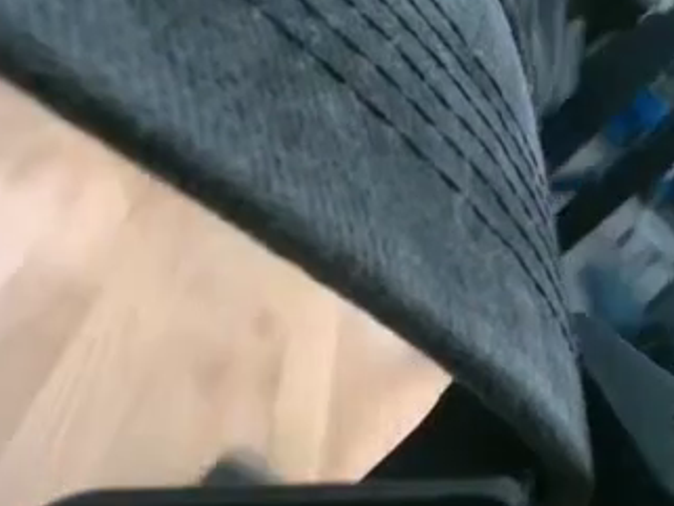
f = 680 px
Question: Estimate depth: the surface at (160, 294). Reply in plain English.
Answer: Looks like 52.0cm.

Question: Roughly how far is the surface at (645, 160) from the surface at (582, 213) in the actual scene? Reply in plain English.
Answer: 9.2cm

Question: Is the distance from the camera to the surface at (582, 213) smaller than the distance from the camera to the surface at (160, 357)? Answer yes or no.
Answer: no

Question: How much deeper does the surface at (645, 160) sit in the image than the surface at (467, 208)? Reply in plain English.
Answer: That's about 62.3cm.

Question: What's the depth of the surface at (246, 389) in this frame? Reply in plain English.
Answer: The surface at (246, 389) sits about 51.1cm away.

